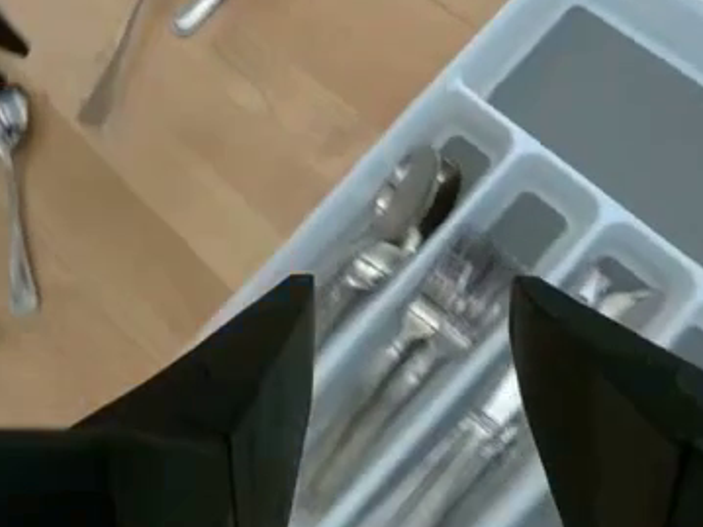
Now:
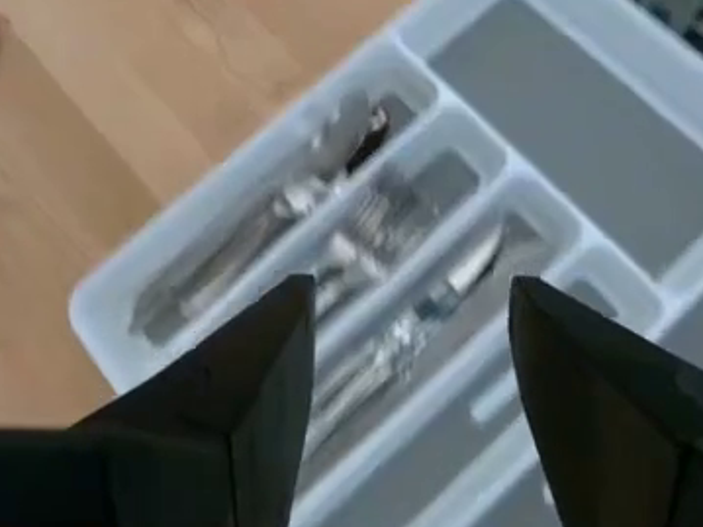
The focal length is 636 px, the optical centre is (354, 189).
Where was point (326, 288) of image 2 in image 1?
[415, 361]
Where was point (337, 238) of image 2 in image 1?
[416, 305]
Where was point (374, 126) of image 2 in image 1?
[442, 179]
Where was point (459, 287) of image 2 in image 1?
hidden
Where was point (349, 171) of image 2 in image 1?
[423, 232]
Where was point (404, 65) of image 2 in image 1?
[470, 109]
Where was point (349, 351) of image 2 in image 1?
[447, 427]
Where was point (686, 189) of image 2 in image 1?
out of view
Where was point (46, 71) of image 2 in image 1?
[91, 149]
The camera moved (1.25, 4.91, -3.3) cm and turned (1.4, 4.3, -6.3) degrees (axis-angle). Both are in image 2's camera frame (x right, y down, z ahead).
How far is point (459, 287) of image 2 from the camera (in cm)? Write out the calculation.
Same point in image 1: hidden, so can't triangulate
Estimated depth ≈ 39.4 cm
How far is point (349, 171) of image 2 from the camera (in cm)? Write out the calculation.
Same point in image 1: (423, 232)
Lens distortion: small
Without the rotation = (423, 232) rotated by (-1.4, -4.3, 6.3) degrees = (369, 252)
Disparity in y = 252 − 171 = 81 px
Pixels from centre = 252 − 189 = 63 px
Depth = (focal length × move down − pixels from centre × move ahead) / disparity = (636 × 4.91 − 63 × (-3.3)) / 81 = (3122.76 − (-207.9)) / 81 = 3330.66 / 81 = 41.1 cm
